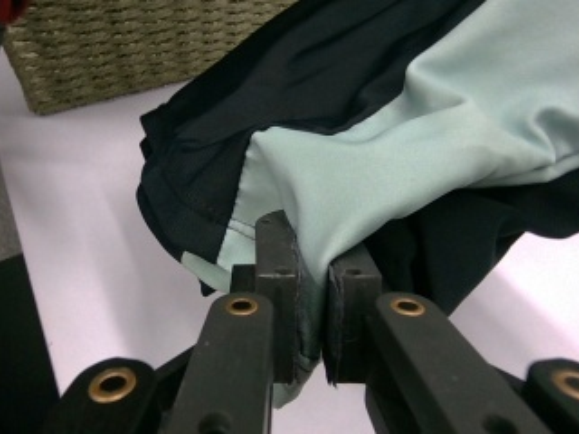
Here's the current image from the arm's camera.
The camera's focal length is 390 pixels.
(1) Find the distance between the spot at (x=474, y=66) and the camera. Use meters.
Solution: About 0.104 meters
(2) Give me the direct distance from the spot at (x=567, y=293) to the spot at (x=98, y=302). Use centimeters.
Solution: About 31.0 centimeters
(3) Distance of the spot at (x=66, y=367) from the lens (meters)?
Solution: About 0.205 meters
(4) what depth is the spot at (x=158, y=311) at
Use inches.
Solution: About 9.1 inches
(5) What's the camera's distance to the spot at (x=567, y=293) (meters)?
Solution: About 0.281 meters
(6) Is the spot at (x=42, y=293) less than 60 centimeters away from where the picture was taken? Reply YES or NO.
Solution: YES
